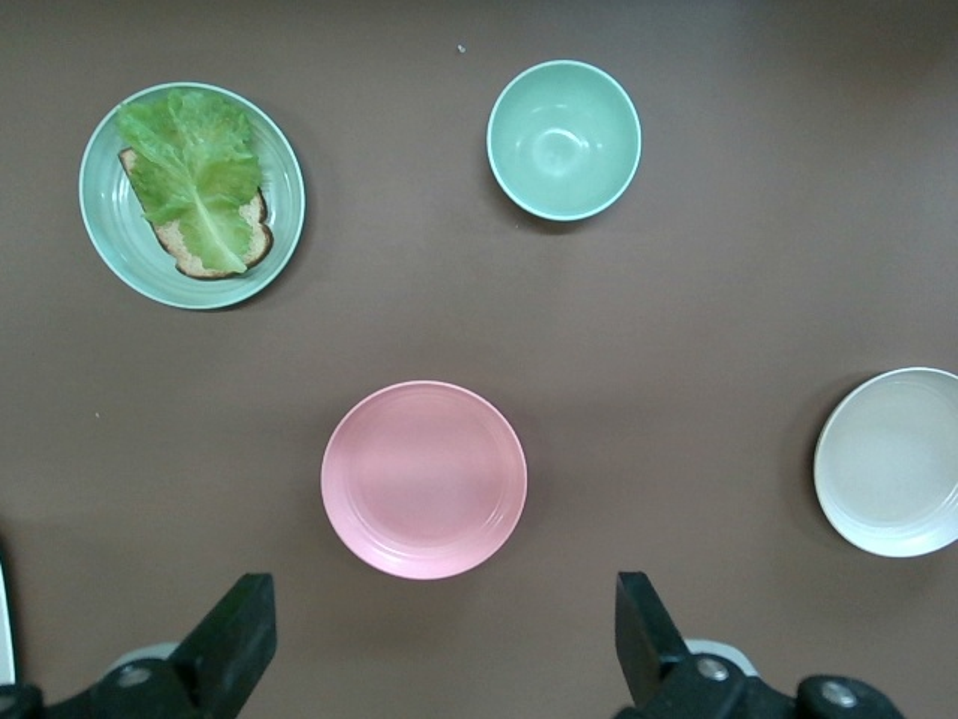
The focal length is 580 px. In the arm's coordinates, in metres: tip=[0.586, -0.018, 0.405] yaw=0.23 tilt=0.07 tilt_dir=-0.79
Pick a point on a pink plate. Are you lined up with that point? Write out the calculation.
Pink plate: at (422, 477)
Going straight down, the gripper lands at: (459, 369)
Gap right in the picture ≈ -0.040 m
Gap up in the picture ≈ -0.108 m
Picture right, in the arm's axes = (cos(yaw), sin(yaw)) = (cos(0.23), sin(0.23)) = (0.974, 0.228)
Picture up, in the arm's axes = (-sin(yaw), cos(yaw)) = (-0.228, 0.974)
Move = gap right × picture right + gap up × picture up = -0.040 × (0.974, 0.228) + (-0.108) × (-0.228, 0.974) = (-0.014, -0.114) m
Target = tip + move = (0.586, -0.018) + (-0.014, -0.114) = (0.572, -0.132) m
Distance to move = √((-0.014)² + (-0.114)²) = 0.115 m
Lined up (within 0.02 m)? 0.115 ≥ 0.02, so no
